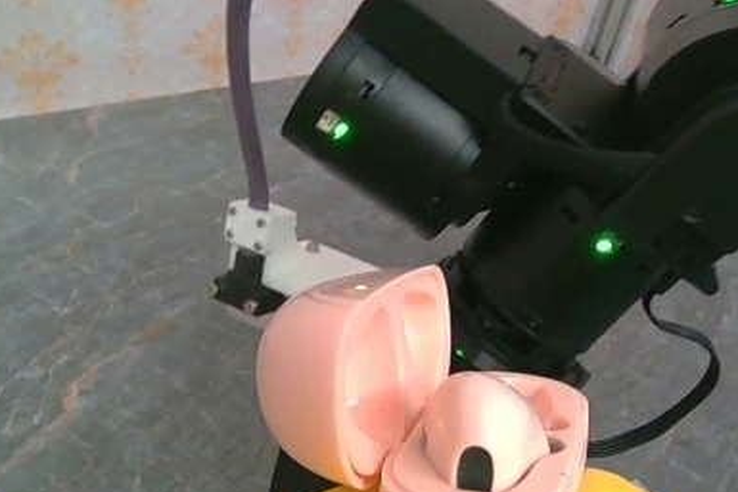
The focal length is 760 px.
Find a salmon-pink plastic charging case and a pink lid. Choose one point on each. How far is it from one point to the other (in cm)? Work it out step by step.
Salmon-pink plastic charging case: pixel (361, 397), depth ≈ 8.3 cm
Pink lid: pixel (353, 357), depth ≈ 8.0 cm
Gap in the image plane ≈ 0.5 cm
Depth gap = 8.3 - 8.0 = 0.3 cm
Straight-line distance = √(gap in the image plane² + depth gap²) = √(0.5² + 0.3²) = 0.6 cm
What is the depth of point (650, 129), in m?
0.193
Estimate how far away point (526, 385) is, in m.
0.108
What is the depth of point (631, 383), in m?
0.491
